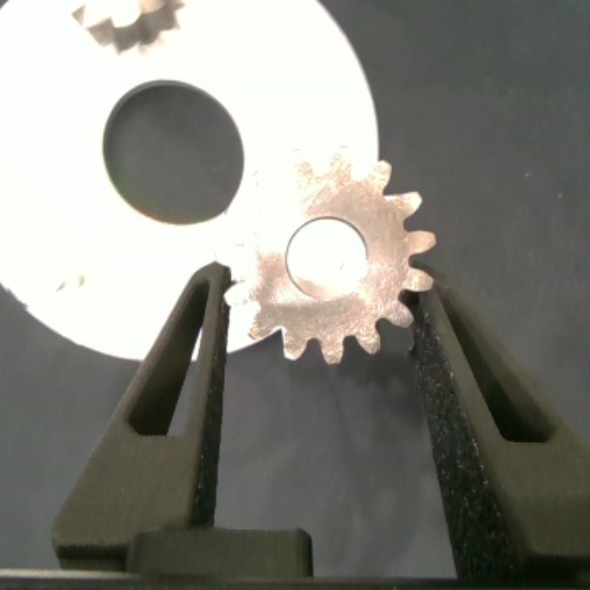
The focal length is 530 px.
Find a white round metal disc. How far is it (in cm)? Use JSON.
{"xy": [95, 263], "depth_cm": 17.9}
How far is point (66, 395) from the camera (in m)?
0.189
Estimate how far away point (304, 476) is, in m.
0.202
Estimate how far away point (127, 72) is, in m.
0.173
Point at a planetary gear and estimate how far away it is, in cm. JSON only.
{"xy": [331, 195], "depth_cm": 10.4}
